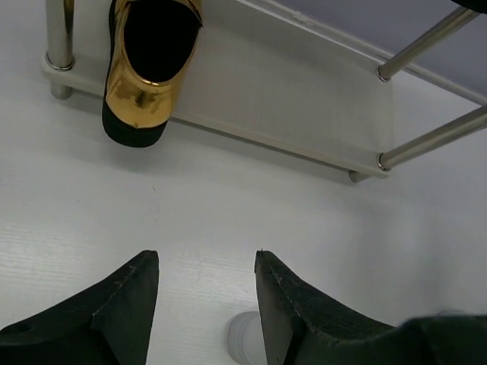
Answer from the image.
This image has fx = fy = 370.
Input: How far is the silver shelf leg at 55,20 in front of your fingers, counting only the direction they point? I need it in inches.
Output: 10.8 inches
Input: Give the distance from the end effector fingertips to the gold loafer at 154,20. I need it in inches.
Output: 12.3 inches
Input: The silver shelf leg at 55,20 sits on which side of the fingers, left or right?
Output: left
